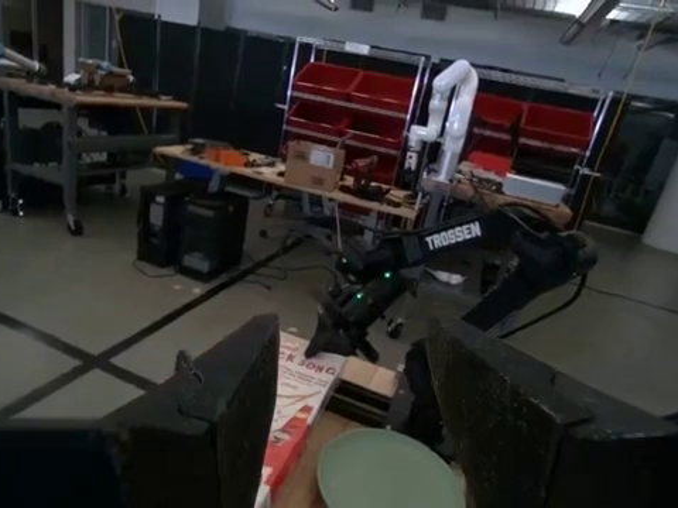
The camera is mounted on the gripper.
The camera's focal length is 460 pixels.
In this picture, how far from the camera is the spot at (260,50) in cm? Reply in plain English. The camera depth at the spot at (260,50) is 459 cm.
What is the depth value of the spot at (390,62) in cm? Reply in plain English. From where the picture was taken, the spot at (390,62) is about 488 cm away.
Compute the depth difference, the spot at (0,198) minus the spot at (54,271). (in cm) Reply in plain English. The spot at (0,198) is farther from the camera than the spot at (54,271) by 74 cm.
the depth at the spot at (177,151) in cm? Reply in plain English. The spot at (177,151) is at a depth of 322 cm.
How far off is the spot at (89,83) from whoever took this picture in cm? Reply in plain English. From where the picture was taken, the spot at (89,83) is about 361 cm away.
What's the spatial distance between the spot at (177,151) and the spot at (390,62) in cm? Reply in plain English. The spot at (390,62) lies at a distance from the spot at (177,151) of about 271 cm.
